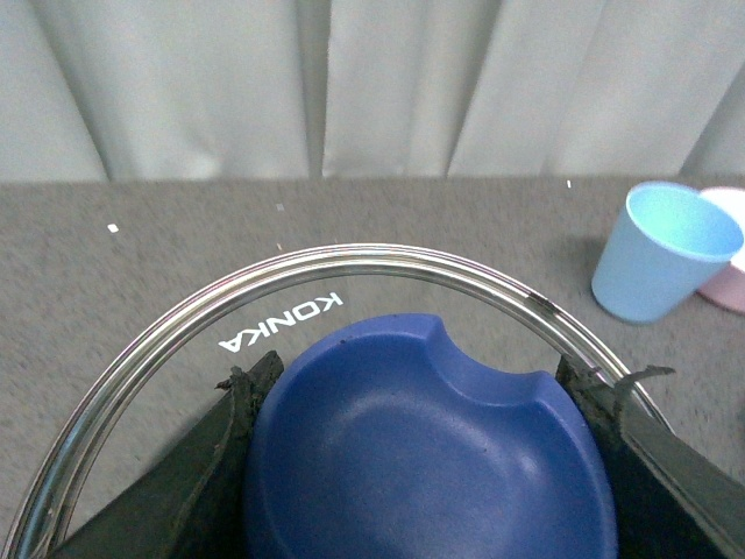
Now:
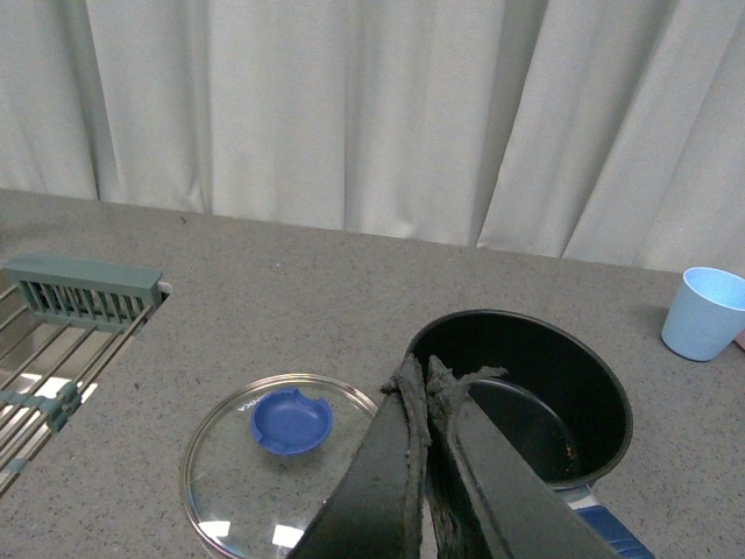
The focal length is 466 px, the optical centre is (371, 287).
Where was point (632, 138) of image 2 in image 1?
out of view
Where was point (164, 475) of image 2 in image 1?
out of view
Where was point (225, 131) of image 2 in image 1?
out of view
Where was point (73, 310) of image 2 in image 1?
out of view
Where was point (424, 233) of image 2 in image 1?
[237, 166]
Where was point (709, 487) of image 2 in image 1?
out of view
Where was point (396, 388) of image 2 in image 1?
on the gripper
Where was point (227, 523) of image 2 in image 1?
out of view
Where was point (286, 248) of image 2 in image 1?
out of view
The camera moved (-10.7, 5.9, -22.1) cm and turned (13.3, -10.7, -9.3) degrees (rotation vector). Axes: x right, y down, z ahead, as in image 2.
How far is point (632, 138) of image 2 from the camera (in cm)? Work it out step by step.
In image 1: out of view, so can't triangulate
Depth by eye ≈ 54.9 cm
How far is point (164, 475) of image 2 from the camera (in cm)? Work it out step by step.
In image 1: out of view, so can't triangulate
Depth by eye ≈ 35.9 cm
